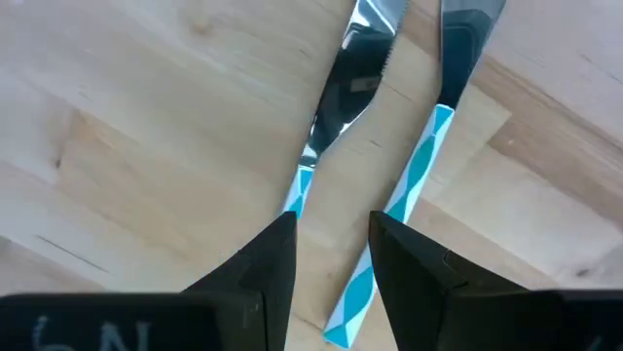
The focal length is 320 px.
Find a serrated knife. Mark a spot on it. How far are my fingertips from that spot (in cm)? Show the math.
Where the fingertips would meet: pixel (338, 228), depth ≈ 10.9 cm
Serrated knife: pixel (353, 81), depth ≈ 11.3 cm
Forward = object depth − fingertip depth = 11.3 − 10.9 = 0.4 cm
Right of the fingertips ≈ 0.6 cm
Down from the fingertips ≈ -5.1 cm
Total distance = √(forward² + right² + down²) = √(0.4² + 0.6² + (-5.1)²) = 5.2 cm
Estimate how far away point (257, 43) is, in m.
0.112
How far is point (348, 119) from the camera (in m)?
0.119
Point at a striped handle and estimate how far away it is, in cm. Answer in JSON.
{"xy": [343, 328], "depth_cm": 16.0}
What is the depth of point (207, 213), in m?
0.143
